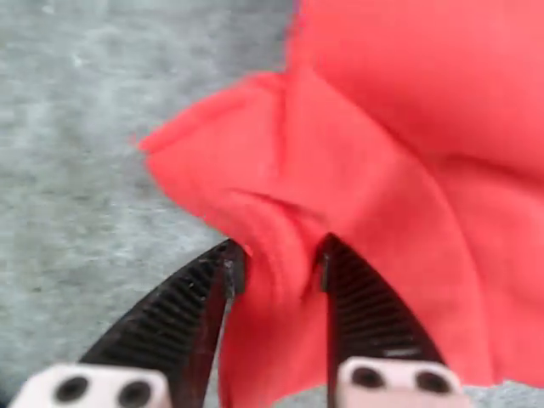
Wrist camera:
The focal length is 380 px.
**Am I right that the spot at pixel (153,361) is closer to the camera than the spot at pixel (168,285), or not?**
Yes.

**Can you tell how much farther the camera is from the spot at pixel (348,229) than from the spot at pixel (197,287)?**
3.7 cm.

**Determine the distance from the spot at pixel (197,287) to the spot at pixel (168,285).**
0.8 cm.

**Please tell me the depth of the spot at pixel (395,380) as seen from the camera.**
7.5 cm.

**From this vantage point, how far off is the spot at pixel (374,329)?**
9.1 cm.

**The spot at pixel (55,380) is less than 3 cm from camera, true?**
No.

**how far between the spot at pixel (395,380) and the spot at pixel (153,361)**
4.9 cm.

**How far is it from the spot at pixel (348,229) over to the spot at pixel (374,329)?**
5.6 cm.

